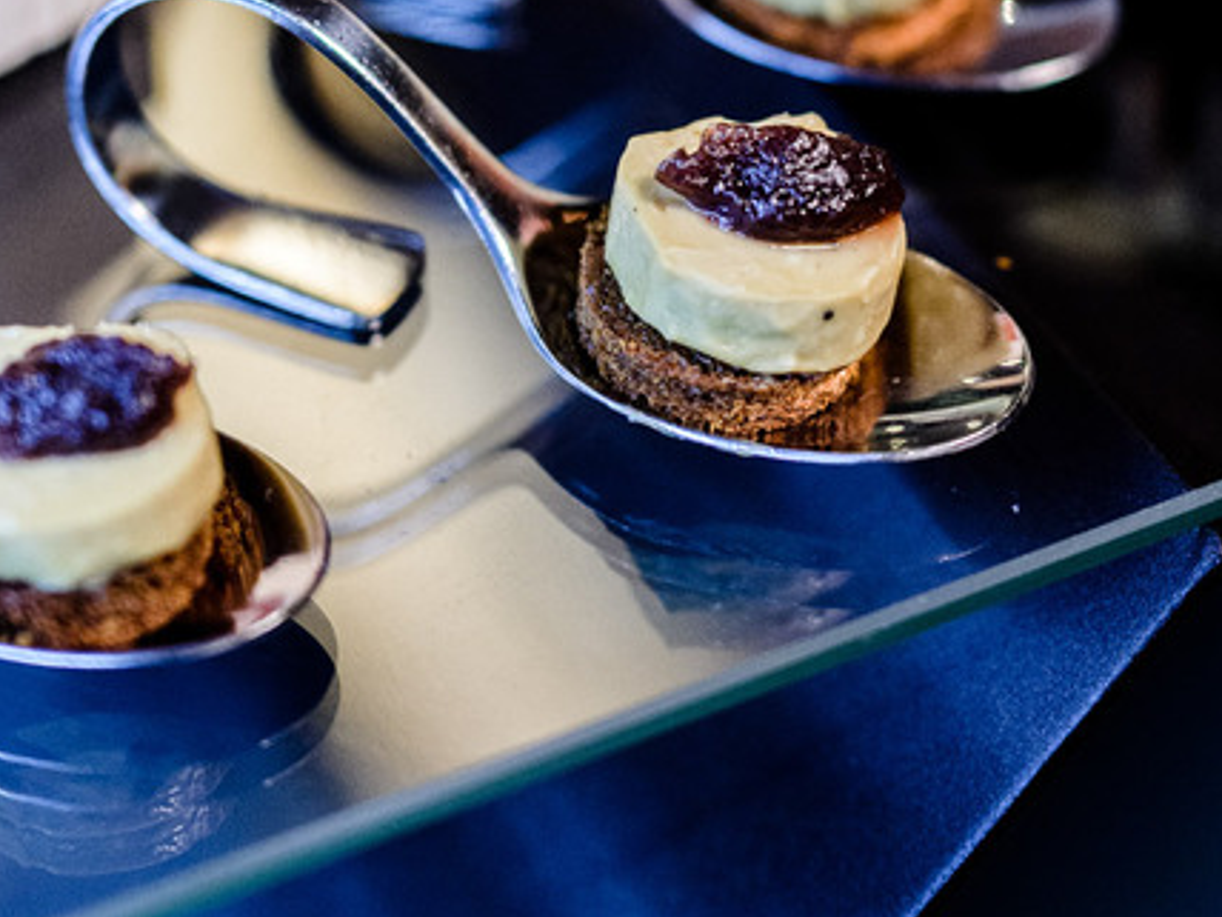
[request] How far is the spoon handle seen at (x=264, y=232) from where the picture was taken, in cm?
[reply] about 42.6 cm
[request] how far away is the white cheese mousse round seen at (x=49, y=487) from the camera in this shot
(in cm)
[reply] about 36.4 cm
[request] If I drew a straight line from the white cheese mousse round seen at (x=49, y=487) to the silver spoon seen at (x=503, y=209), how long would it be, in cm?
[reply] about 7.1 cm
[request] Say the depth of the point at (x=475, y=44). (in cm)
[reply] about 46.1 cm
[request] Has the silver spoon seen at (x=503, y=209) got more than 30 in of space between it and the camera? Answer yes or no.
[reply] no
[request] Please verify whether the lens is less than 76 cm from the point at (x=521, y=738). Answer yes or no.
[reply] yes
